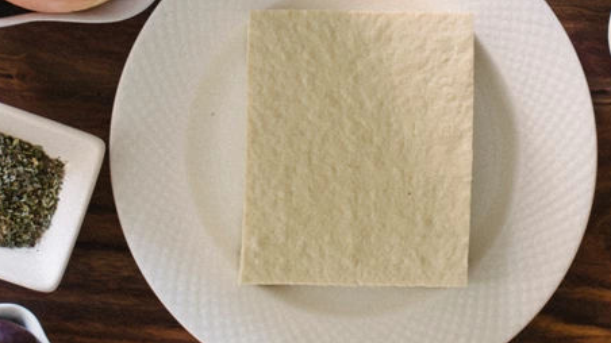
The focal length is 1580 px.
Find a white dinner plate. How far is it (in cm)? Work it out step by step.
Location: (210, 153)
Opposite edges: (112, 115), (590, 192)
Apparent size = √((590 − 112)² + (192 − 115)²) = 484 px
Physical size ≈ 22.2 cm
Depth = focal length × physical size ÷ apparent size = 1580 × 22.2 ÷ 484 = 72.5 cm
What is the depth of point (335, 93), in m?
0.728
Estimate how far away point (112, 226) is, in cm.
73.8
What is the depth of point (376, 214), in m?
0.725
